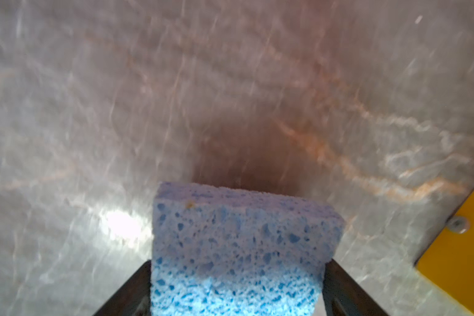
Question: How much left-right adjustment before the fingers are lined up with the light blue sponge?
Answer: 0.3cm to the right

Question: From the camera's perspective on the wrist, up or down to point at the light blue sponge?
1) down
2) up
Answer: 2

